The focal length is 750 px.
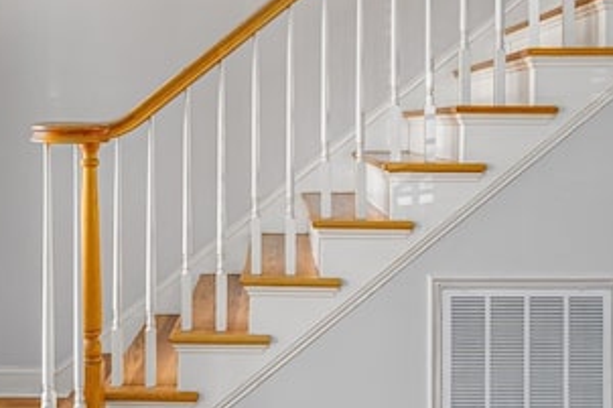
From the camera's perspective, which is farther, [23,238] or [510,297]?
[23,238]

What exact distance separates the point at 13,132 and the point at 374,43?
1768 mm

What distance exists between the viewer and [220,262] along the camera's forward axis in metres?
2.48

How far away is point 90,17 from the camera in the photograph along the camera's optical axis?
3.45 meters

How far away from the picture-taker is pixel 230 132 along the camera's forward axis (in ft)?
11.6

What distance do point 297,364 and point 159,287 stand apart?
114 centimetres

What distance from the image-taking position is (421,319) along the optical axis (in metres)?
2.59

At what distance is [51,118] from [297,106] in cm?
117

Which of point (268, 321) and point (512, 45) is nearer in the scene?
point (268, 321)

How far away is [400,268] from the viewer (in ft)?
8.40

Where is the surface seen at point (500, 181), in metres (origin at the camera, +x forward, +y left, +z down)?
(2.53, -0.64, -0.08)

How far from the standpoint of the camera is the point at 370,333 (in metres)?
2.58

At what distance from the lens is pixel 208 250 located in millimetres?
3475

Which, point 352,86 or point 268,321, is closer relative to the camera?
point 268,321

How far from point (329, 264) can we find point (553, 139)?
0.85 m

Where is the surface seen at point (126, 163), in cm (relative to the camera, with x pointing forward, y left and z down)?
(352, 85, -19)

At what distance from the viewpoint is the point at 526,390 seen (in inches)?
104

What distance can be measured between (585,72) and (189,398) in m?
1.69

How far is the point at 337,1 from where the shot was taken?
3490 millimetres

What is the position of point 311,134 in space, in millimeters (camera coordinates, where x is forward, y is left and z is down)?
(3529, -21, -328)

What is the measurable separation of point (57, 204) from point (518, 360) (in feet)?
7.07
